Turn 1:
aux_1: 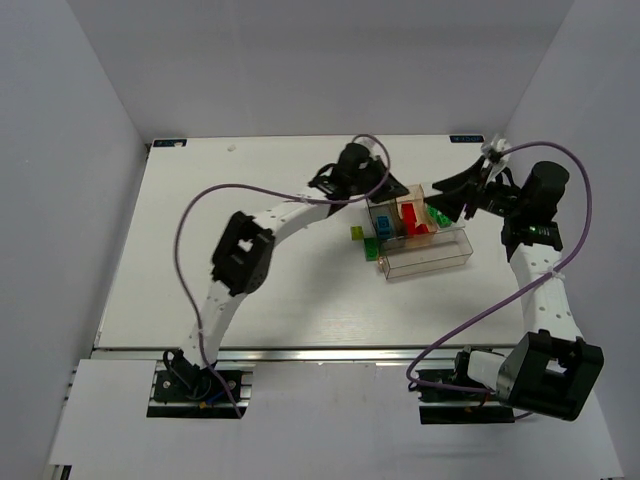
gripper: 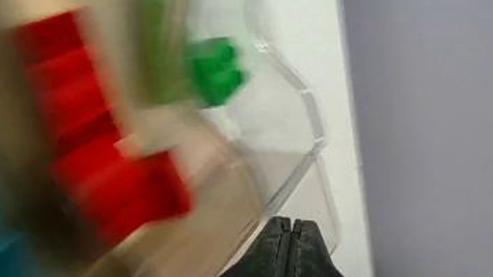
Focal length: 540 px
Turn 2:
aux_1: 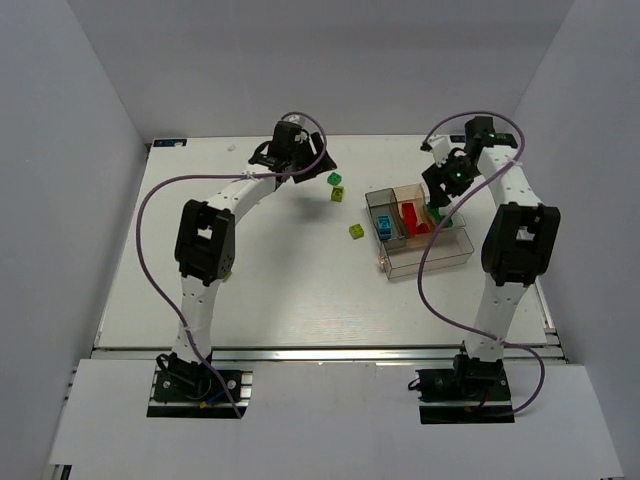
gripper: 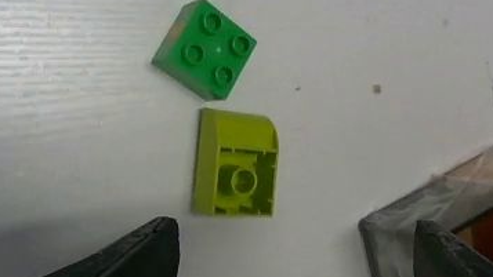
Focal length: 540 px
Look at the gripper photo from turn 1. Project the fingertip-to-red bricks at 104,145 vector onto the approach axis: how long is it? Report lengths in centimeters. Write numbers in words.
eight centimetres
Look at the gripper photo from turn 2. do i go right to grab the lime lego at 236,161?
nope
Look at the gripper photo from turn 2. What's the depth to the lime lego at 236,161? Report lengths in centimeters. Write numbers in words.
twenty-four centimetres
